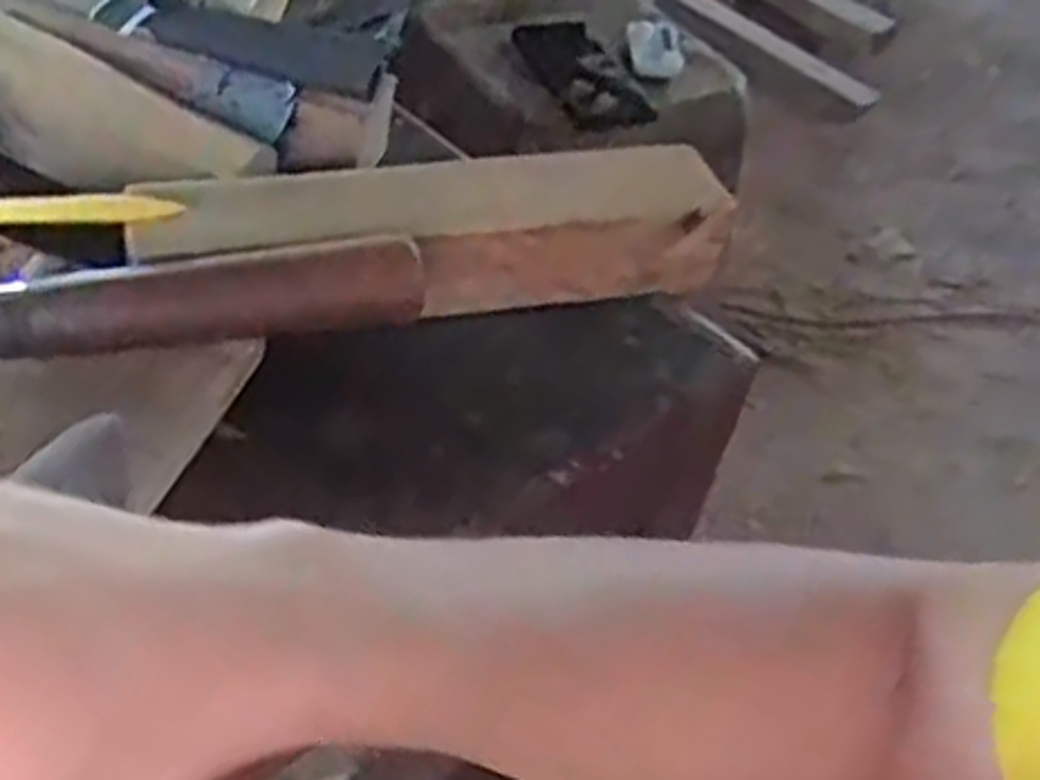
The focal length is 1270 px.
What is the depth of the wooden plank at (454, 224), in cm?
51.9
